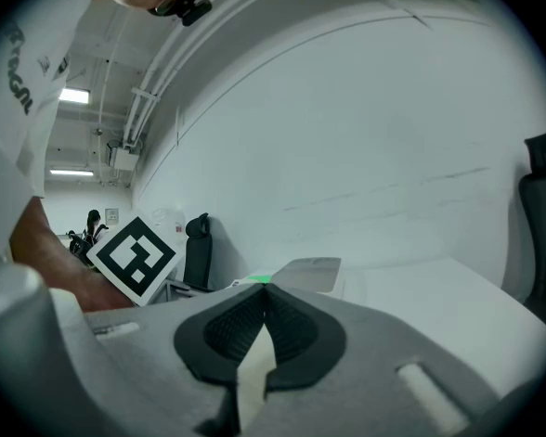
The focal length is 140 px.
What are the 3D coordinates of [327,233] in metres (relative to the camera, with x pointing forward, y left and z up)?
(0.590, -0.236, -0.066)

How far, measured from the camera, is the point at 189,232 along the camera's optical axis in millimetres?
990

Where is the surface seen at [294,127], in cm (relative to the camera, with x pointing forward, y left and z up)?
(62.9, -11.5, 46.0)

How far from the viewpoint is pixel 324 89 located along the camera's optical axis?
1.728ft

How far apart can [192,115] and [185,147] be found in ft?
1.30

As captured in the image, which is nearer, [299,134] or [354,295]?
[354,295]

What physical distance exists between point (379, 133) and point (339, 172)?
0.792 feet

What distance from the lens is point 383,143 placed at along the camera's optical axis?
17.34 inches

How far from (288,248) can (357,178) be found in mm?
444

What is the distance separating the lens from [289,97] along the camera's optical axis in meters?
0.62

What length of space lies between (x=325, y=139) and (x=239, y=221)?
65.2cm

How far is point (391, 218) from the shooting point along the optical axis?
1.485 ft

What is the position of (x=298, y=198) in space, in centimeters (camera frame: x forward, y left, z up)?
(65.0, -12.1, 9.6)

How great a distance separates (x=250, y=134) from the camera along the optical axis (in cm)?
77.1

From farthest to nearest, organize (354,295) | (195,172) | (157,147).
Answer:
(157,147)
(195,172)
(354,295)

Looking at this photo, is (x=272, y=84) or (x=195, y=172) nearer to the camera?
(x=272, y=84)

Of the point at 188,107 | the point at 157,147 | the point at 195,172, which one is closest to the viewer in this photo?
the point at 195,172

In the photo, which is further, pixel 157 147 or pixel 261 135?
pixel 157 147

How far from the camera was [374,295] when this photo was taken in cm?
32.5

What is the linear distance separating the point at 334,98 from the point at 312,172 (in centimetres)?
38.8

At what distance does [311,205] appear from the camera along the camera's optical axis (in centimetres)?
62.0

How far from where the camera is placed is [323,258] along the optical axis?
51.2 centimetres

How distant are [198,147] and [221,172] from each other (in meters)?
0.46
